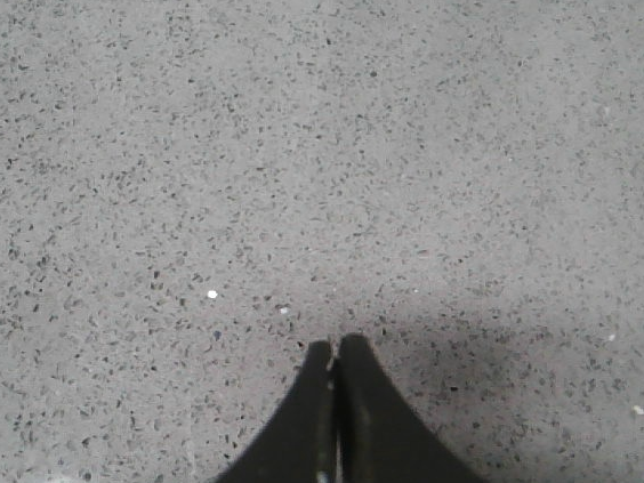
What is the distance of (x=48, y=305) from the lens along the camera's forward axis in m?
0.207

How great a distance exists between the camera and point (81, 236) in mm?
217

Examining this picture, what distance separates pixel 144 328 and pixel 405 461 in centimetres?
15.5

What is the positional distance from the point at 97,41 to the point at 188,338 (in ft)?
0.457

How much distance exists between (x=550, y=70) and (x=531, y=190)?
0.068 metres

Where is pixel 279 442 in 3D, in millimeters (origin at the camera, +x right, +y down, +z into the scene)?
(-6, 27, 77)

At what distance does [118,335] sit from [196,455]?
5.1cm

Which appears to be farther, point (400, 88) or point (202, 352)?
point (400, 88)

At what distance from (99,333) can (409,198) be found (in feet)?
0.431

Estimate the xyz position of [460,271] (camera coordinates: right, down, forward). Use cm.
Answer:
(5.6, 1.2, 22.8)

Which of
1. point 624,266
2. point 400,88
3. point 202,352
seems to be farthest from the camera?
point 400,88

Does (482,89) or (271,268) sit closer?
(271,268)

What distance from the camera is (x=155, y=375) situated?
7.95 inches

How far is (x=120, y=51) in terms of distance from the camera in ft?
0.815

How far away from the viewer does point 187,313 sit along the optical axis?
0.211 metres

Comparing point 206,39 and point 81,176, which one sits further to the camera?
point 206,39

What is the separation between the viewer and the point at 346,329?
0.704ft

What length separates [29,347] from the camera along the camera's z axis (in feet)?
0.660

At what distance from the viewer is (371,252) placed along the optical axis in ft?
0.744

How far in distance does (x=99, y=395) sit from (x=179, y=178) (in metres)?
0.087

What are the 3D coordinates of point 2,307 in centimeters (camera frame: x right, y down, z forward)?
(-11.4, 2.3, 20.5)

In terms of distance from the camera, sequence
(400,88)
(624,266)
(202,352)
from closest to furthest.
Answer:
(202,352) → (624,266) → (400,88)

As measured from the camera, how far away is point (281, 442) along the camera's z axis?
0.077m
